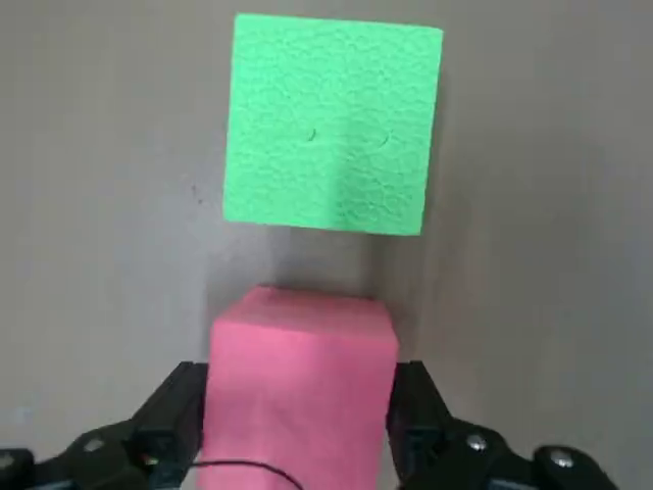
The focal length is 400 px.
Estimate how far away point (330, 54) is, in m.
0.112
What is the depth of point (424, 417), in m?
0.105
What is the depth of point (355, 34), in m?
0.112
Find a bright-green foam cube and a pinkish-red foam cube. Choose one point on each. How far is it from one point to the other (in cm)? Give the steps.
Bright-green foam cube: at (332, 129), depth: about 11.4 cm
Pinkish-red foam cube: at (302, 378), depth: about 12.2 cm
Offset across the image: about 7.5 cm
Depth offset = 12.2 - 11.4 = 0.8 cm
Distance = sqrt(offset across the image^2 + depth offset^2) = sqrt(7.5^2 + 0.8^2) = 7.5 cm
